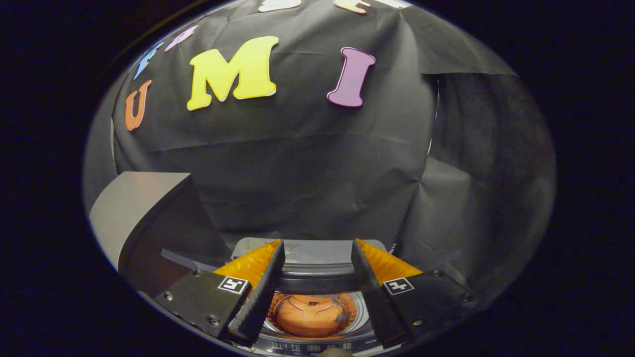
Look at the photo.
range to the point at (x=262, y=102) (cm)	45
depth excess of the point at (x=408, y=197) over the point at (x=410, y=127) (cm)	12
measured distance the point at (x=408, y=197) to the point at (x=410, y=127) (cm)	34
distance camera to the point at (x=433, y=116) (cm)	49
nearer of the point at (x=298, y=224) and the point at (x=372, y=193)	point at (x=372, y=193)
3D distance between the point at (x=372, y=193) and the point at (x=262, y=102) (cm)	62
